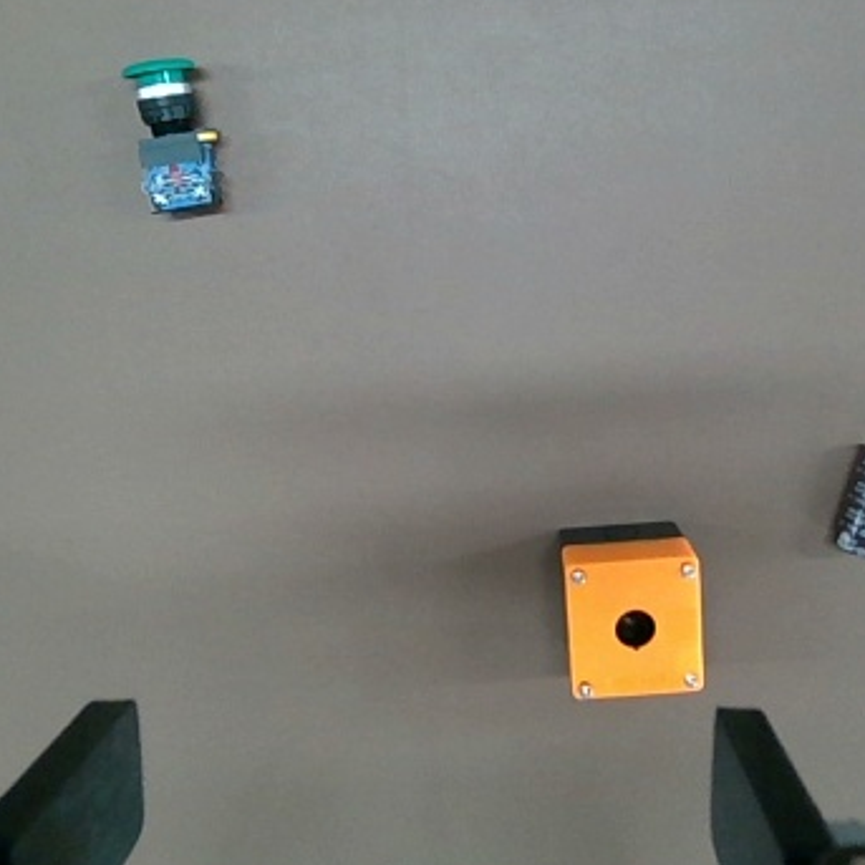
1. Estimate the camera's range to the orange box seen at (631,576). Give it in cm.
52.1
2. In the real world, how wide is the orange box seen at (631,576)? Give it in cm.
7.0
